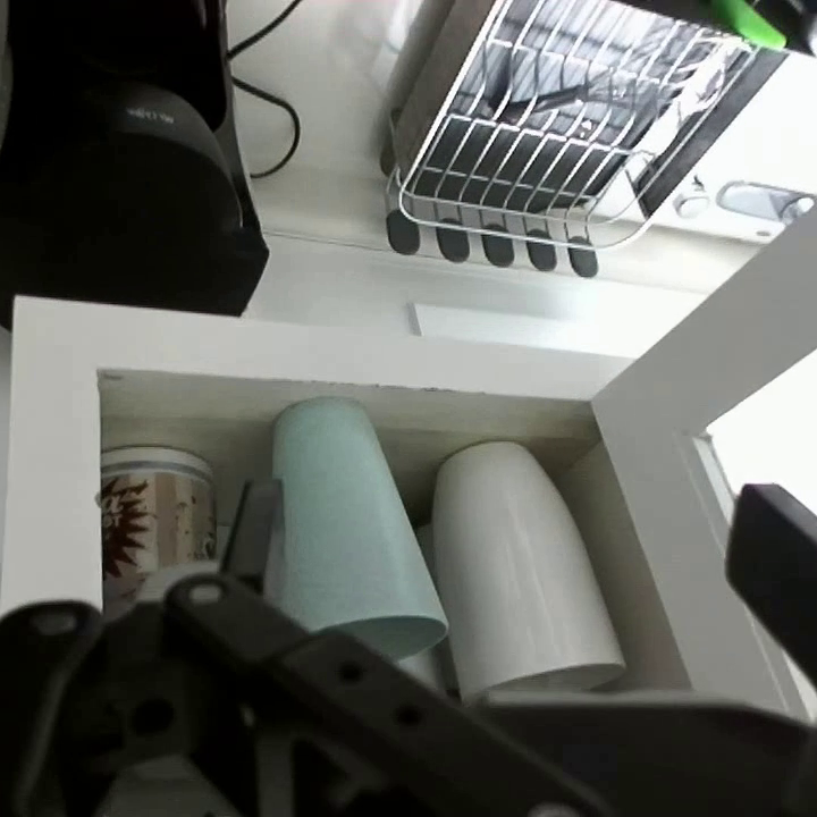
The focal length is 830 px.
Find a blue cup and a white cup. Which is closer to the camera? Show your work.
Blue cup: at (346, 523), depth ≈ 40.4 cm
White cup: at (515, 569), depth ≈ 47.6 cm
Depths: 40.4 < 47.6
Closer: blue cup
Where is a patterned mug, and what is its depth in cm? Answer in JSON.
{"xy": [157, 511], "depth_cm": 44.9}
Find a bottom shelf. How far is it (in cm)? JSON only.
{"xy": [185, 409], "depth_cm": 43.6}
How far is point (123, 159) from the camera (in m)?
0.550
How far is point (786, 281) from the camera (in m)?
0.416
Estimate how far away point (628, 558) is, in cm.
50.9
